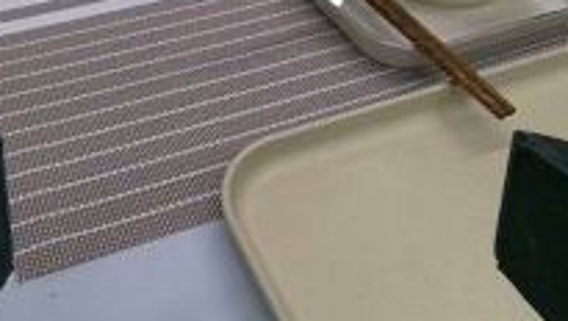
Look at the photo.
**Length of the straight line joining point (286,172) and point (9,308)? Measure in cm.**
~11.9 cm

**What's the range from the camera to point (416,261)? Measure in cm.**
~23.3 cm

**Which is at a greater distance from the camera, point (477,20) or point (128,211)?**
point (477,20)

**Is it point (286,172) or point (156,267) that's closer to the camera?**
point (156,267)

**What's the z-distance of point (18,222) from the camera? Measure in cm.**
~22.3 cm

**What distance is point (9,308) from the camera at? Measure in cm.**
~20.0 cm

